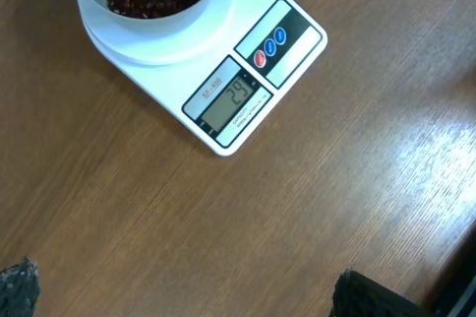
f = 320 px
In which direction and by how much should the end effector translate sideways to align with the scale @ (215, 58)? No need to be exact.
2 cm to the right.
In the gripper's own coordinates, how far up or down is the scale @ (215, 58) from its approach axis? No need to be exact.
4 cm up.
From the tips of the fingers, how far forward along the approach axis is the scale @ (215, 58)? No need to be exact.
About 23 cm.
